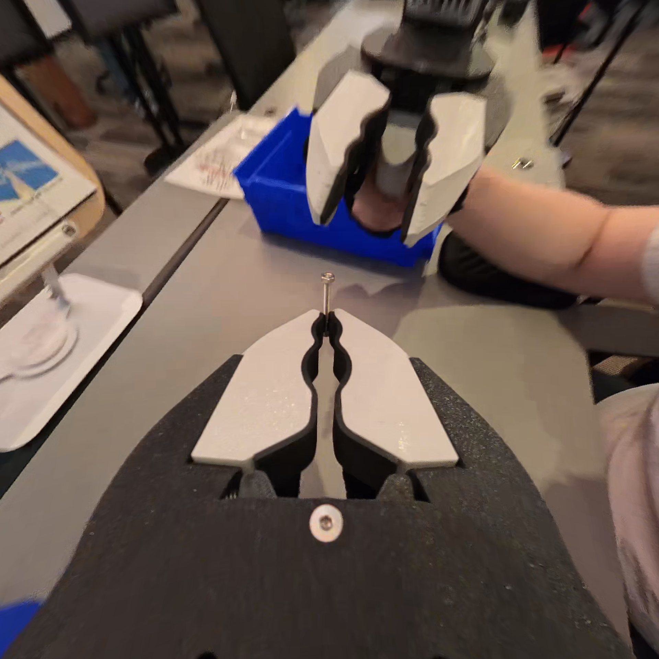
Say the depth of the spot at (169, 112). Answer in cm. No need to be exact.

78 cm.

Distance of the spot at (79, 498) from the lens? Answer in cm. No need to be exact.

28 cm.

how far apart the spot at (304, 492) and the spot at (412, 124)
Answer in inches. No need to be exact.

12 in.

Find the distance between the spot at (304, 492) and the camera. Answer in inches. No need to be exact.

11 in.

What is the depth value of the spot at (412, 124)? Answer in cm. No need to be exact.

17 cm.

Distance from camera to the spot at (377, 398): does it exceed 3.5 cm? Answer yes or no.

Yes.

